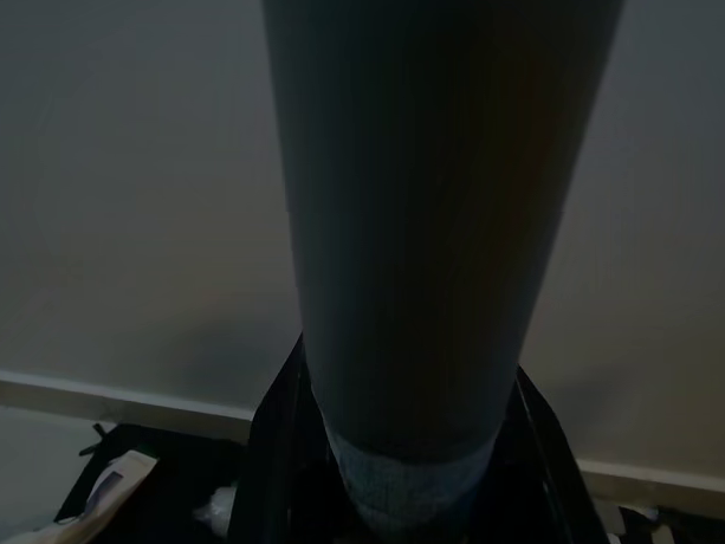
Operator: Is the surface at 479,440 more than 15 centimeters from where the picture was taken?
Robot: No.
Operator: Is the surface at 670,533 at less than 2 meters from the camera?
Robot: Yes.
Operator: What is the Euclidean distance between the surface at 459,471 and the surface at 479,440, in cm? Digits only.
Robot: 0.5
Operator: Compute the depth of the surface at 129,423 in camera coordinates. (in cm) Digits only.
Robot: 85.8
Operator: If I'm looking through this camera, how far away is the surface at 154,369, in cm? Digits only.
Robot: 76.5
